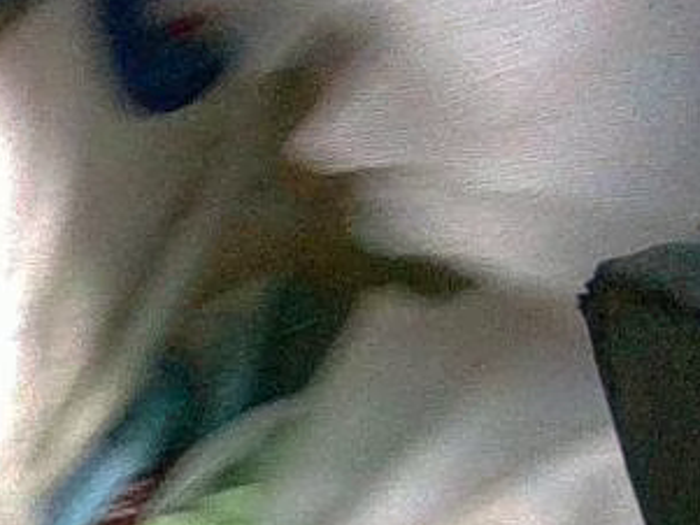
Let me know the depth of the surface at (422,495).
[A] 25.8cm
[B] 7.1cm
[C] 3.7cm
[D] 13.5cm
A
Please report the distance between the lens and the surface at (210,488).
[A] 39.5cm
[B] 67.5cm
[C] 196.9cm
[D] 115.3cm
A
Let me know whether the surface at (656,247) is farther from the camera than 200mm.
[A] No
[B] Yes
A
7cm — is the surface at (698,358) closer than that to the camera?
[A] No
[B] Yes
A
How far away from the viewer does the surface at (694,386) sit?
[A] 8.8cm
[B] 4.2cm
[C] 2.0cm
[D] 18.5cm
A
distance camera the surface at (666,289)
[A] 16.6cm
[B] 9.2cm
B
